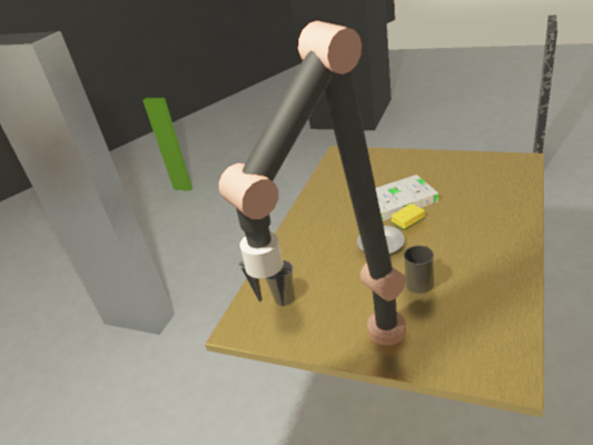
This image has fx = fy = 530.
From the viewpoint of this photo, the spot at (272,197) is 0.90 m away.
The distance from the camera to the sponge @ (407,216) is 1.68 m.
In this image, the depth of the spot at (383,249) is roughly 1.16 m.
Looking through the camera, the mug @ (418,273) is about 1.40 m away.
The range from the camera to the spot at (416,292) is 1.44 m.
Between the spot at (251,394) and the spot at (145,340), the nearer to the camera turns out to be the spot at (251,394).
